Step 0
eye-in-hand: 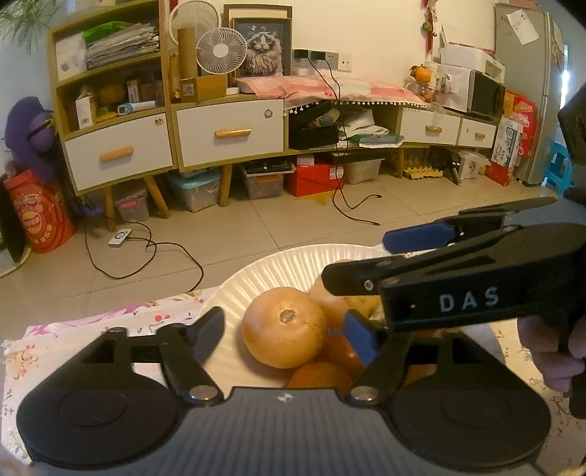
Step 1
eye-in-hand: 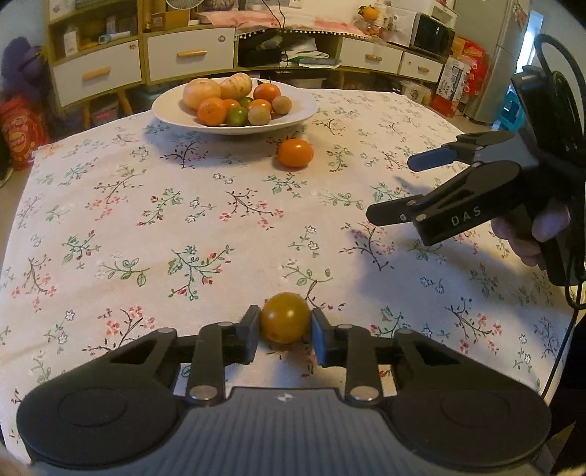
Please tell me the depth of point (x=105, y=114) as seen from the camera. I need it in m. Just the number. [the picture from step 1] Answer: 0.878
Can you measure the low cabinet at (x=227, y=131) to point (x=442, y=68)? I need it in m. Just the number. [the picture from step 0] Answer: 1.309
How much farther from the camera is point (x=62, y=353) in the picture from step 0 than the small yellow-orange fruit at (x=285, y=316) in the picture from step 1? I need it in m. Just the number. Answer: 0.030
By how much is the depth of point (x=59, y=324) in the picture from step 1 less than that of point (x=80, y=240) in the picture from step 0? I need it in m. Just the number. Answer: 0.711
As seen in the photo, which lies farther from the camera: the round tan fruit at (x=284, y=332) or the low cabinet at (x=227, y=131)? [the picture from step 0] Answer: low cabinet
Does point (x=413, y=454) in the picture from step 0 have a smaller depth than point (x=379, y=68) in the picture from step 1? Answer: Yes.
